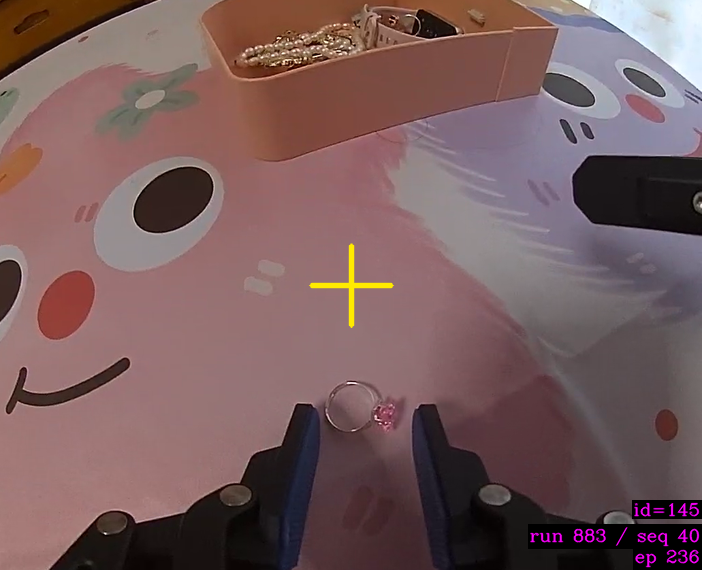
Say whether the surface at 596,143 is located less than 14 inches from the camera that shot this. Yes
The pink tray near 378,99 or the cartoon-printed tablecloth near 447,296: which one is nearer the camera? The cartoon-printed tablecloth is in front.
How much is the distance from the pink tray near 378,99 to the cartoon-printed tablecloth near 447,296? Approximately 4.0 inches.
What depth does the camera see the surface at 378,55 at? About 6.5 inches.
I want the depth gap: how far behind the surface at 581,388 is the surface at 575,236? It's 1.4 inches farther away.
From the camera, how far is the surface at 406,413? 5.2 inches, roughly.
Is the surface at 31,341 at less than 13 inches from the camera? Yes
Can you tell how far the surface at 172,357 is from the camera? The surface at 172,357 sits about 5.6 inches away.
